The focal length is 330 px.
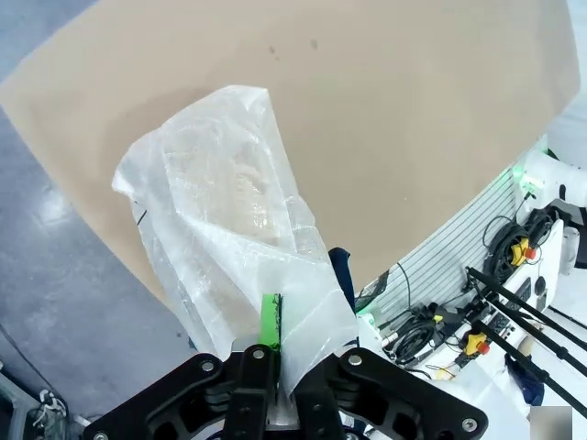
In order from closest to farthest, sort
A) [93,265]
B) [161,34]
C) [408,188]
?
[161,34] → [408,188] → [93,265]

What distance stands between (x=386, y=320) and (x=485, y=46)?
0.74m

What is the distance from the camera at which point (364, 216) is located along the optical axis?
535 mm

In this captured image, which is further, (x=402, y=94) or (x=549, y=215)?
(x=549, y=215)

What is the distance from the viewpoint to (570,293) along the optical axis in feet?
6.74

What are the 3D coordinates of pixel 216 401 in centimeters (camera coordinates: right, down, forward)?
(-2.5, 5.8, 9.7)

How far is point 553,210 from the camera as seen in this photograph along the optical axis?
3.423 feet

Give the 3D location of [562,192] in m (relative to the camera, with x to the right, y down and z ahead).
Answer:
(0.811, -0.098, 0.763)

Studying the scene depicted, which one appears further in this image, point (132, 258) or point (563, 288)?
point (563, 288)

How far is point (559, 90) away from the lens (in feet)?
2.04

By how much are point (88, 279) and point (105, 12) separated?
134.7cm

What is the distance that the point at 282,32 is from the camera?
373 mm

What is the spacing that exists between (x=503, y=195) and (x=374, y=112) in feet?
2.24

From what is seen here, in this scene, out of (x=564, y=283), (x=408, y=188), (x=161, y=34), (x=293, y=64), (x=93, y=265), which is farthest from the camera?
(x=564, y=283)

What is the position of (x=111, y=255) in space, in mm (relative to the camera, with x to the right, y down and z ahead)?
(-801, 135, 1316)

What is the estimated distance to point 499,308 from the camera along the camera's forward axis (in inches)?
38.83

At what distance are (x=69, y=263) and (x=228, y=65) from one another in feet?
4.35

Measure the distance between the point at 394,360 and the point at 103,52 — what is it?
41.72 inches

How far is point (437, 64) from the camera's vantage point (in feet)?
1.53

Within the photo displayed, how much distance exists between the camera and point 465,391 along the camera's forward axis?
843mm

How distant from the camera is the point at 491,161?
0.60 meters

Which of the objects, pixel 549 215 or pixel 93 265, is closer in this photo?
pixel 549 215

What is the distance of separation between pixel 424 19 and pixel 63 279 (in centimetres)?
161.9
